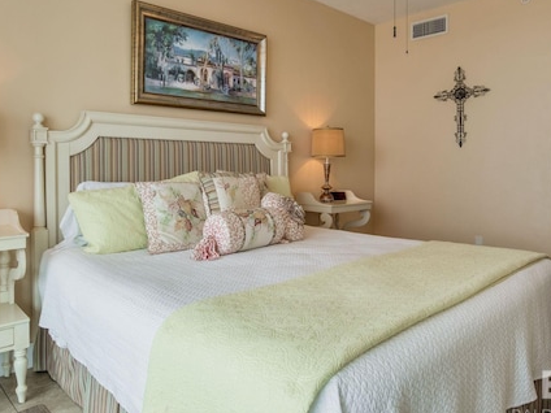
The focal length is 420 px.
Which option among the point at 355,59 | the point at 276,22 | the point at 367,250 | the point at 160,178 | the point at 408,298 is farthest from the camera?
the point at 355,59

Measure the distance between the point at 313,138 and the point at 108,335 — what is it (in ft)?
9.02

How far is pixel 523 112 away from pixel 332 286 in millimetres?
3221

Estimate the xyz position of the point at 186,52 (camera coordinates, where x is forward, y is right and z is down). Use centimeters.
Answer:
(296, -65, -112)

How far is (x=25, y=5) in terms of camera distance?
226 cm

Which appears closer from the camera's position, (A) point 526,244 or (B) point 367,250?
(B) point 367,250

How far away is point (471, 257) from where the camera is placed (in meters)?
2.05

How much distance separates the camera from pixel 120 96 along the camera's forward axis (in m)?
2.70

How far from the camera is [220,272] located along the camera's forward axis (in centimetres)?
180

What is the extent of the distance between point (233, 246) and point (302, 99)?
2.18 metres

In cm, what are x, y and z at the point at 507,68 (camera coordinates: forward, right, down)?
(386, 212, -127)

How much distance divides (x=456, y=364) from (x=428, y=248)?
111 cm

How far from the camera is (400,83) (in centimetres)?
455

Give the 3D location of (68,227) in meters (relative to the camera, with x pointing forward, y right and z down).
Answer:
(2.37, -1.20, 0.12)

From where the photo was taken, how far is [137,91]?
274 cm

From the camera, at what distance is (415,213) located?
15.0ft

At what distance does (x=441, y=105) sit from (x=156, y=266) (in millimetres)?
3541

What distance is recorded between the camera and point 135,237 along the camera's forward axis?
2184 mm

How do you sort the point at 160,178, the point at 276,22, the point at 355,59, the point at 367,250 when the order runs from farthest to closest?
1. the point at 355,59
2. the point at 276,22
3. the point at 160,178
4. the point at 367,250

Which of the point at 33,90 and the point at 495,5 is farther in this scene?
the point at 495,5

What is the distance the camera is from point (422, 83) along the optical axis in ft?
14.4

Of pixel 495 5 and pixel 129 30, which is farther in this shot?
pixel 495 5

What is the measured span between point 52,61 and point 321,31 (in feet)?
8.39
